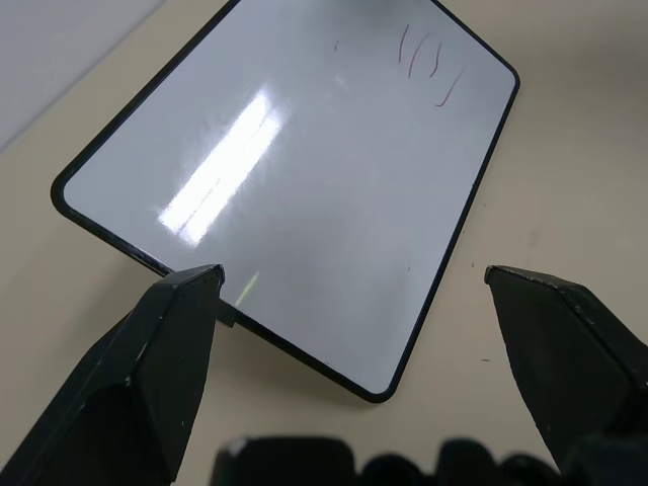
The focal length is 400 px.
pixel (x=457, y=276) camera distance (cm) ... 24.2
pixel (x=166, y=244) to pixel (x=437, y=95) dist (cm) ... 20.9
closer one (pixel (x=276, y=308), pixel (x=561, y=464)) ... pixel (x=561, y=464)
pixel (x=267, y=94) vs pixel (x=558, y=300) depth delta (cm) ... 16.4
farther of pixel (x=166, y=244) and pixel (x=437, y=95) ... pixel (x=437, y=95)
